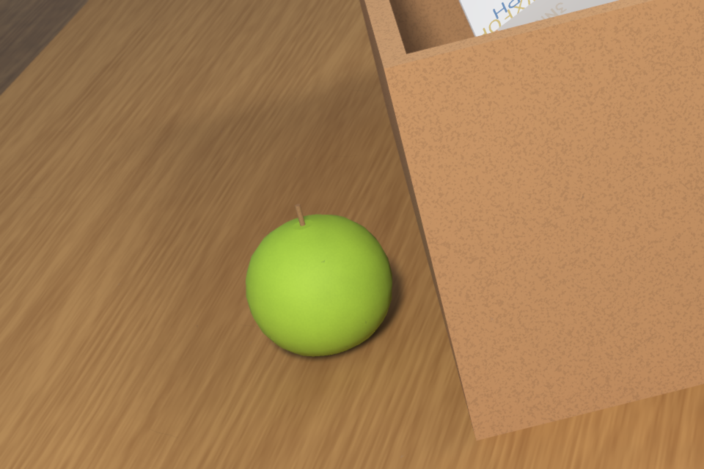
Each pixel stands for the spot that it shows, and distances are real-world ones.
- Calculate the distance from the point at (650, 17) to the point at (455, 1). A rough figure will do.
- approx. 407 mm
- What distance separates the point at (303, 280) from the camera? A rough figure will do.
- approx. 952 mm
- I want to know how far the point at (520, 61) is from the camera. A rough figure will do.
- approx. 821 mm
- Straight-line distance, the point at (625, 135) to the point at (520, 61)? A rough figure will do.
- approx. 54 mm
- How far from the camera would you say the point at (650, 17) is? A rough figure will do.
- approx. 818 mm
